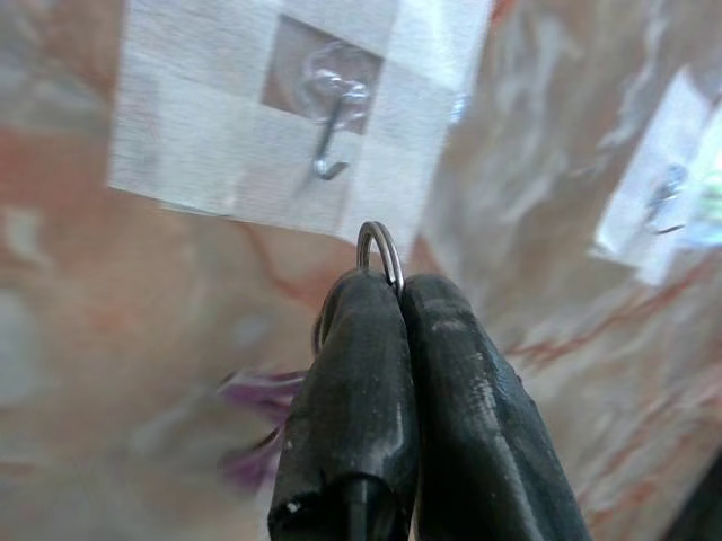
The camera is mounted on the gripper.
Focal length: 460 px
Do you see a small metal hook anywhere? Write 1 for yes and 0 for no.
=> 1
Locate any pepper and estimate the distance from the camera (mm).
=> No pepper visible.
